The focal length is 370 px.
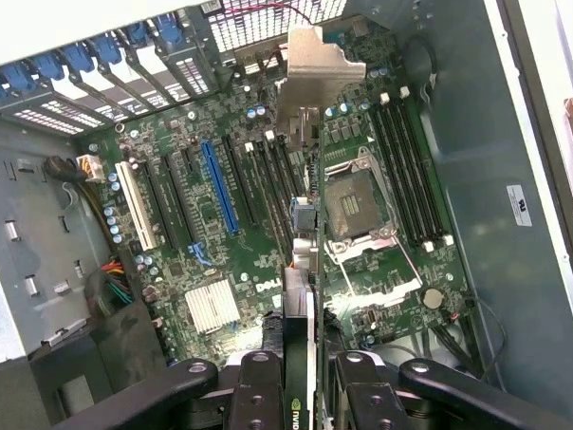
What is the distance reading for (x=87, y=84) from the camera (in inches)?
10.10

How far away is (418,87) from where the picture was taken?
351 mm

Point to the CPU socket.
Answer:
(355, 202)

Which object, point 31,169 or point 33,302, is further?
point 31,169

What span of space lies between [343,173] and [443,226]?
113 mm

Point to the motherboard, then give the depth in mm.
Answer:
(184, 259), 363 mm

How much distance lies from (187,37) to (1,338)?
221 mm

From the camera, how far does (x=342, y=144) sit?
36.5 centimetres

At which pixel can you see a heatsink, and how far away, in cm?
[212, 306], 35.8 cm

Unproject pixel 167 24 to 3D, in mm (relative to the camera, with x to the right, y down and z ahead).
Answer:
(-76, -122, 236)

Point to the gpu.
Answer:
[302,298]

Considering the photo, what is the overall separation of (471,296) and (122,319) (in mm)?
321

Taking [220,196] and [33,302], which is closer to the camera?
[33,302]

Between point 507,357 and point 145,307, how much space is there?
33.7 cm

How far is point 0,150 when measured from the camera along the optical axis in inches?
9.95

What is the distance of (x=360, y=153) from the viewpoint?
0.366m

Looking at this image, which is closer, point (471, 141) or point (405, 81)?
point (471, 141)

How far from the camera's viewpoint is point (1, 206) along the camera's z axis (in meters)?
0.238

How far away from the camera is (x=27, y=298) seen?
0.236 metres

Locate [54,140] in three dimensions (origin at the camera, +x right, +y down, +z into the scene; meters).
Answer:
(-0.204, -0.065, 0.324)

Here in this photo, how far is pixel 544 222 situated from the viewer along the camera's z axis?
0.761 ft
